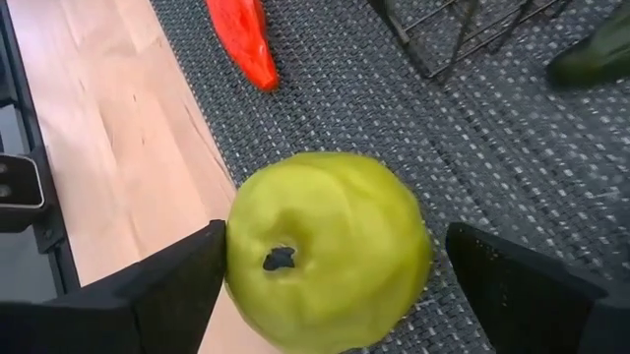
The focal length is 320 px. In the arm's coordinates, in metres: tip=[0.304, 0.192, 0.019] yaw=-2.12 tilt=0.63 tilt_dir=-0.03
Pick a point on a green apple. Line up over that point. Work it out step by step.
Green apple: pixel (330, 250)
Where the gripper would land: (341, 233)
Offset right in the image ≈ 0.002 m
Offset up in the image ≈ -0.005 m
Image right, in the arm's axes = (cos(yaw), sin(yaw)) = (cos(-2.12), sin(-2.12)) = (-0.522, -0.853)
Image up, in the arm's axes = (-sin(yaw), cos(yaw)) = (0.853, -0.522)
Move = offset right · image right + offset up · image up = 0.002 · (-0.522, -0.853) + (-0.005) · (0.853, -0.522) = (-0.005, 0.001) m
Goal = tip + move = (0.304, 0.192) + (-0.005, 0.001) = (0.299, 0.193) m
Distance to move = √((-0.005)² + 0.001²) = 0.005 m
Already lined up (within 0.02 m)? 0.005 < 0.02, so yes
